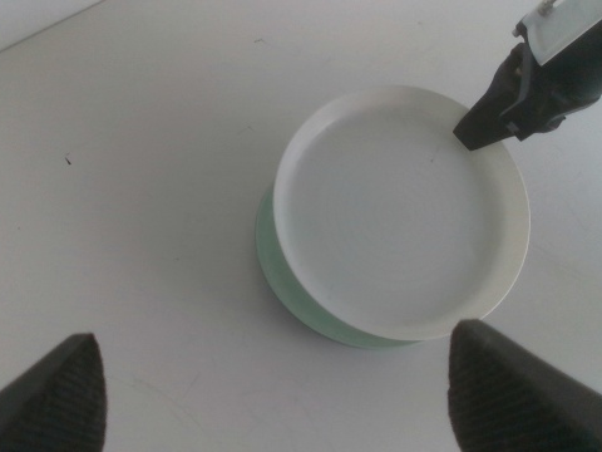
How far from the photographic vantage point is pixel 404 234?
0.42 m

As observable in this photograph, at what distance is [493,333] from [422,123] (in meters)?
0.35

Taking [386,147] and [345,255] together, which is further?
[386,147]

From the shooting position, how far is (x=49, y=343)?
1.373 feet

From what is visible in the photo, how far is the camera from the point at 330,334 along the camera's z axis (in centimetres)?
41.8

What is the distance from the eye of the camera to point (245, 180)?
1.671 feet

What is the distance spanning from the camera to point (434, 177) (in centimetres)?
43.9

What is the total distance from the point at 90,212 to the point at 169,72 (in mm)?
173

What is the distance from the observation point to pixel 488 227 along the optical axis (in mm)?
419

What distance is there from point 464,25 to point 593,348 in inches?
13.82

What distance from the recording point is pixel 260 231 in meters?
0.46

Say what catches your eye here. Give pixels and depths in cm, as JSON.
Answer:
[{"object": "table", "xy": [50, 188], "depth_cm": 48.0}, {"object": "white bowl", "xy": [394, 219], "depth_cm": 42.1}, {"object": "mint green bowl", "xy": [294, 295], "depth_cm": 42.4}]

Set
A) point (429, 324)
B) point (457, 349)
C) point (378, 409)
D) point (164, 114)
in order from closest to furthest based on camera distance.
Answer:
point (457, 349) < point (429, 324) < point (378, 409) < point (164, 114)

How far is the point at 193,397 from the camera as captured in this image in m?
0.41

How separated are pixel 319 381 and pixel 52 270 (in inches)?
9.00

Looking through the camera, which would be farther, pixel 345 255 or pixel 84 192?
pixel 84 192

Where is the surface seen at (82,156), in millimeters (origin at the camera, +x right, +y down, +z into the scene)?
(-196, -63, 500)

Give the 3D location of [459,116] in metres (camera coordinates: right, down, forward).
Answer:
(0.115, -0.080, 0.424)
